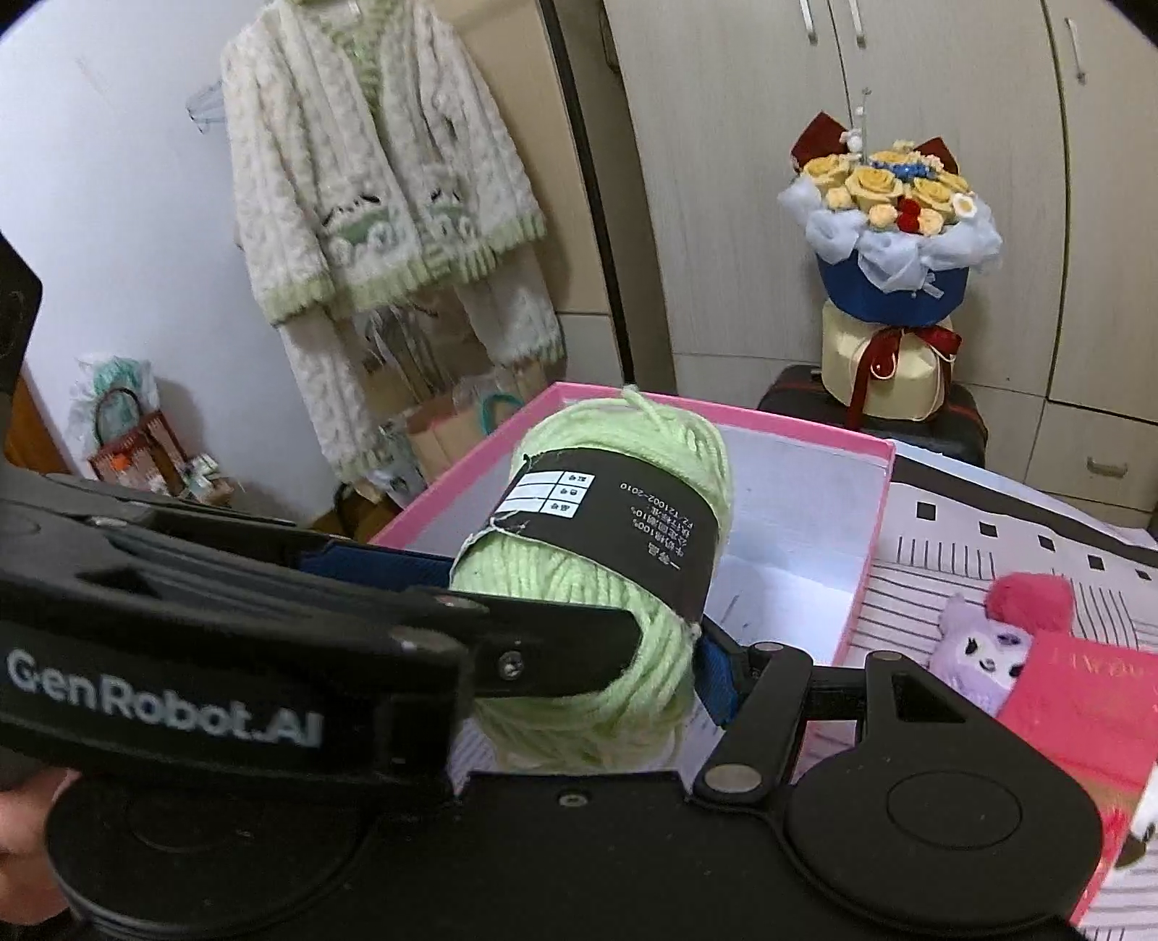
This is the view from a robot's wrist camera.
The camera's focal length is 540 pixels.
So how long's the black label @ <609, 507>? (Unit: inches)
about 2.2 in
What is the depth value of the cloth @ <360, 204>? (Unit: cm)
about 72.6 cm
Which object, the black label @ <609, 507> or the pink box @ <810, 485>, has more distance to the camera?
the pink box
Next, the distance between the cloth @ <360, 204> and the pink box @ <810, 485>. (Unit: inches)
about 31.9 in
